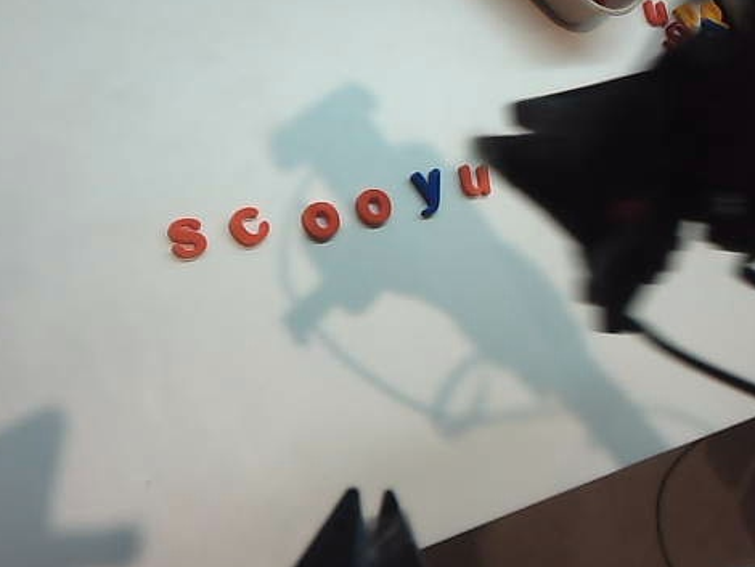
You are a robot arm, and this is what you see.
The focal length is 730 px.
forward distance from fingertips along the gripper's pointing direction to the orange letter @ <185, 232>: 31.4 centimetres.
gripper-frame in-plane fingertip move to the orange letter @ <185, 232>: 14.6 centimetres to the left, 13.6 centimetres down.
